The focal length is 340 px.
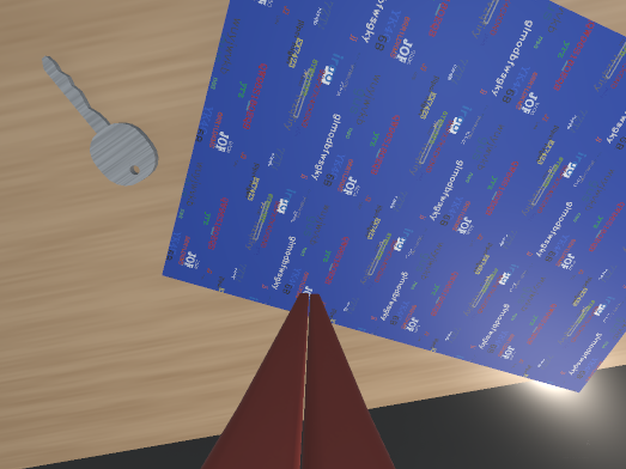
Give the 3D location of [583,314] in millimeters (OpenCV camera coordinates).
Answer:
(125, 37, 161)

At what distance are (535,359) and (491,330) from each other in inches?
1.20

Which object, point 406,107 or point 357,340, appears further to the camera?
point 357,340

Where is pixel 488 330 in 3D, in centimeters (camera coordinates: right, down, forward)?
(8.2, 4.5, 16.2)

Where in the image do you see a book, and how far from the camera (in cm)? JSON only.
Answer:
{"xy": [435, 156], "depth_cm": 13.0}

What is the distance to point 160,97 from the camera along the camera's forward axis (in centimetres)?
13.3

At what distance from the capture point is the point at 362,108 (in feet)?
0.401

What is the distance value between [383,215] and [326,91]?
53 millimetres

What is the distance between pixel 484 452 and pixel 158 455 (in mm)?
196

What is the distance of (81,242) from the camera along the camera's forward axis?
155 mm

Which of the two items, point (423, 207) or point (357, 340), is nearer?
point (423, 207)

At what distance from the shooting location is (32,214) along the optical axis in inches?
5.89

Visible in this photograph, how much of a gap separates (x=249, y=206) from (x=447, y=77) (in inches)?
3.44

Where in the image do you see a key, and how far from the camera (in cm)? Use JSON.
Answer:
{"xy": [109, 139], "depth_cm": 13.5}

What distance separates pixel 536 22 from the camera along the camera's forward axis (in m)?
0.113

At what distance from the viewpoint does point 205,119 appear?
0.122m

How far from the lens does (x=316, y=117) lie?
123mm

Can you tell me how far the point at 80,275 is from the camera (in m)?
0.162
